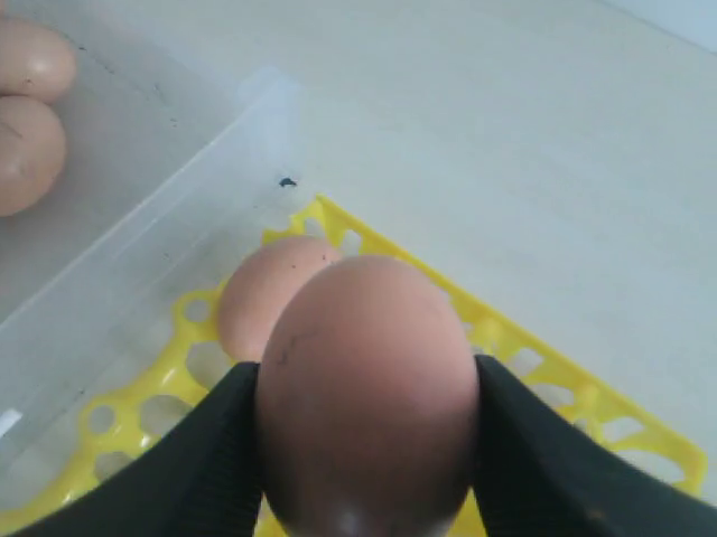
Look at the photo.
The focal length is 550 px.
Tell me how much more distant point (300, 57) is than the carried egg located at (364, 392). 9.3 inches.
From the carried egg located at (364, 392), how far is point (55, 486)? 6.0 inches.
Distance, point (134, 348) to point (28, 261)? 2.7 inches.
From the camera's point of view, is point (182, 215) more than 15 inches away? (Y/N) N.
